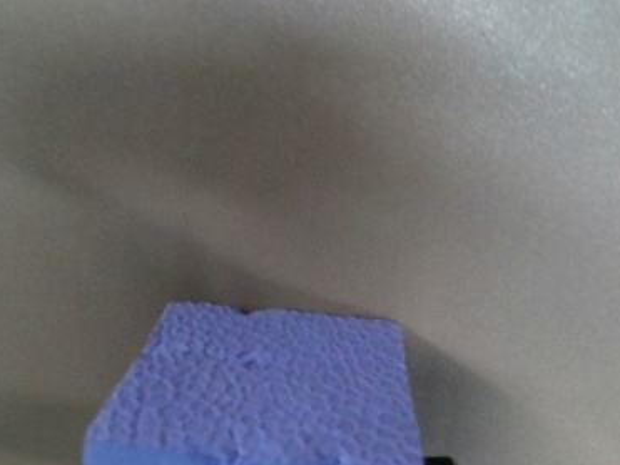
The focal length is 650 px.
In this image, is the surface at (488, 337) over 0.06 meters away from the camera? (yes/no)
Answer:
yes
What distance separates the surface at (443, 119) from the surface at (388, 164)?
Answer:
1.6 centimeters
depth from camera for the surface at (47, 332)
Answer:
16.3 centimeters
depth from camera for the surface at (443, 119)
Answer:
14.2 centimeters
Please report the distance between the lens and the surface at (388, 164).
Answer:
14.6 centimeters
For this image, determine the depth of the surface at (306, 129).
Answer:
14.5 centimeters
